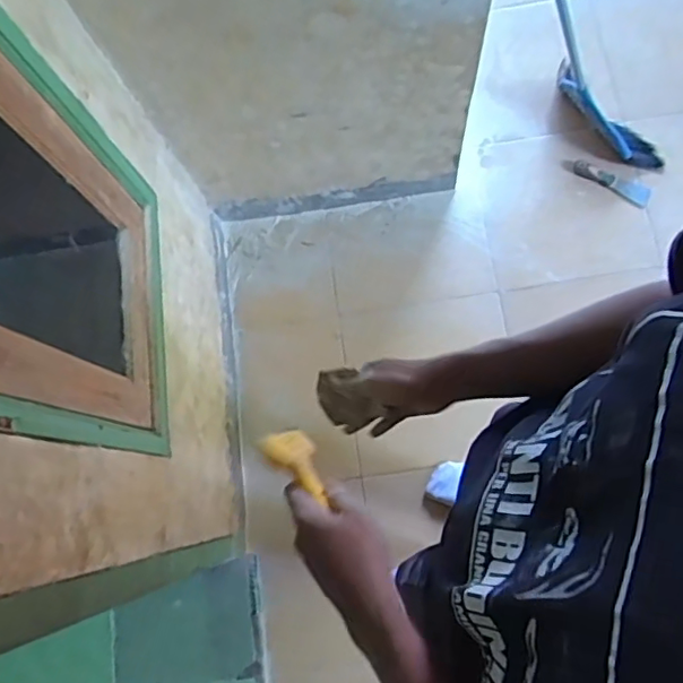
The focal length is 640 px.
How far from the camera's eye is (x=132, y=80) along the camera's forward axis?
110.7 centimetres

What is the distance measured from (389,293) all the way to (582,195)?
54.0 centimetres

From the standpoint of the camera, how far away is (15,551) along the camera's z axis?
0.61 meters

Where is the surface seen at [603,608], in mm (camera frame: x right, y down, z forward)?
(109, 112, 266)

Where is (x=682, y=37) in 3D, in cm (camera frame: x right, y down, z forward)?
(85.6, -76.2, 160.2)

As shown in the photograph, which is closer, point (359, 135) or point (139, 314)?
point (139, 314)

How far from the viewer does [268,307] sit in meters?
1.65

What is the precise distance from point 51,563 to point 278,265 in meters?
1.10

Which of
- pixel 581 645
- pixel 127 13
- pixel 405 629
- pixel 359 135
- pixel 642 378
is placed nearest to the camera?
pixel 581 645

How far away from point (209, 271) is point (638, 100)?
44.99 inches

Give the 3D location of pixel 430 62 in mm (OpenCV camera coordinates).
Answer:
(159, -500, 1146)

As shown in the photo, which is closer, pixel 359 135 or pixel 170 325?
pixel 170 325

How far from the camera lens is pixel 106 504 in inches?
32.36

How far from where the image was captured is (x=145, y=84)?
1.12 m

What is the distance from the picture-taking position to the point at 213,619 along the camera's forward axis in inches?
56.58

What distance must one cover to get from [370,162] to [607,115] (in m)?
0.64

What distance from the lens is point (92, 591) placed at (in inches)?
29.14

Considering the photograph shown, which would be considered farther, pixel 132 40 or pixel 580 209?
pixel 580 209

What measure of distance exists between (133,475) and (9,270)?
1116mm

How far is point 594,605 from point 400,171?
1.32 m

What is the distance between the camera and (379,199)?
1650 millimetres

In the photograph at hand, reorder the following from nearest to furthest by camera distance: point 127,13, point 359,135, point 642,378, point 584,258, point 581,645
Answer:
point 581,645, point 642,378, point 127,13, point 359,135, point 584,258

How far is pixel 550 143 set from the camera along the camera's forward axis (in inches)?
64.19
